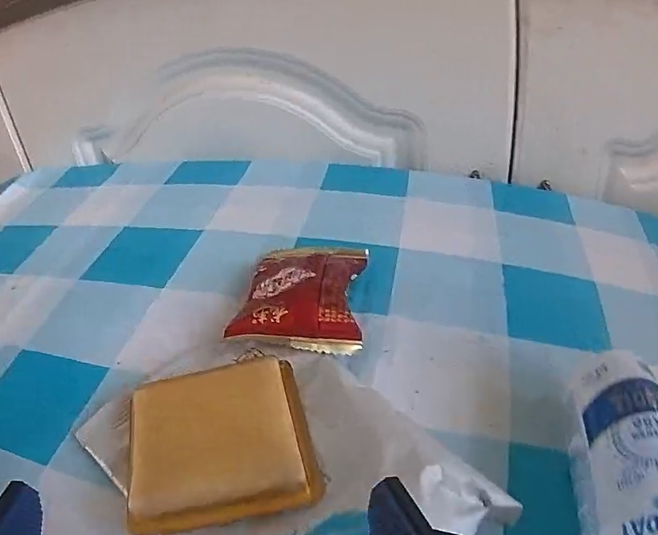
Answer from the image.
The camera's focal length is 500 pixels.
- For this image, determine the depth of the spot at pixel column 152, row 505.
- 13.0cm
- Next: the spot at pixel column 324, row 337 or the spot at pixel column 177, row 524, which is closer to the camera?
- the spot at pixel column 177, row 524
- How far does the spot at pixel column 594, row 487 lie from the point of view of this shot?
- 12.7cm
- Estimate the camera's range to the spot at pixel column 57, row 105.
- 35.8cm
